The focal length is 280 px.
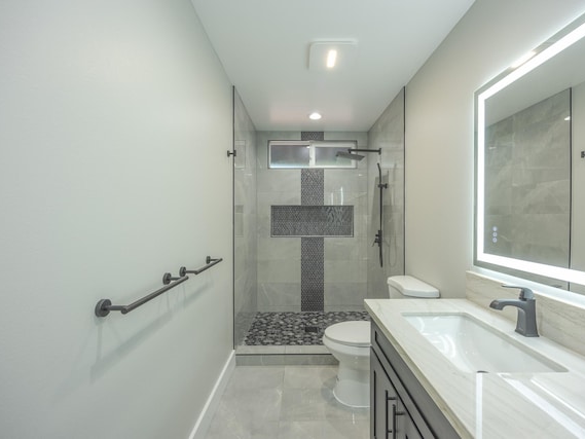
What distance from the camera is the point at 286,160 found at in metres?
3.62

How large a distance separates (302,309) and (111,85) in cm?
323

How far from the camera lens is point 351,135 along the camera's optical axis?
3.60m

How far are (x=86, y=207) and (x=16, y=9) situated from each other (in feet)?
1.39

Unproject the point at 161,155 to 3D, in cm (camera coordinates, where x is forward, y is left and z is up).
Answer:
(115, 53, 26)

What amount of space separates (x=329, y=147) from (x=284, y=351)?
2.48 metres

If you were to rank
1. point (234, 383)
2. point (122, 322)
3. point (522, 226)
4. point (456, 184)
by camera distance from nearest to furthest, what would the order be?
point (122, 322)
point (522, 226)
point (456, 184)
point (234, 383)

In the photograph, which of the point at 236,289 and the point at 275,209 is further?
the point at 275,209

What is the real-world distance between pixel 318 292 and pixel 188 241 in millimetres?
2468

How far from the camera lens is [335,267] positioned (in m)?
3.59

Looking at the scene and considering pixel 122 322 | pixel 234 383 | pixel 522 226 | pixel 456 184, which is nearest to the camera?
pixel 122 322

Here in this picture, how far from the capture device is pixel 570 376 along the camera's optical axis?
2.26 ft

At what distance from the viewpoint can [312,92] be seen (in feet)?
7.94

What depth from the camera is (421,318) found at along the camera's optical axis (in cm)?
117

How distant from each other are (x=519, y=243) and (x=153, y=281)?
1.48 meters

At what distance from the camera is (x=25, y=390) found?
58cm

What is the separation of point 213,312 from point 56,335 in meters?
1.23

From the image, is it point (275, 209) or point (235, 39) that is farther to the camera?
point (275, 209)

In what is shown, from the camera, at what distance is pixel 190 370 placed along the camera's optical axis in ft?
4.86

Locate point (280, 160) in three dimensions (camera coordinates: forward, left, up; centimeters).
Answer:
(361, 15, 77)

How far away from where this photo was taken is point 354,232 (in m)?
3.59

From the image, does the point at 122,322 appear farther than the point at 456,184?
No

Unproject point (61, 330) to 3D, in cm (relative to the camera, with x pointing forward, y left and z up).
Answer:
(67, 54, -26)
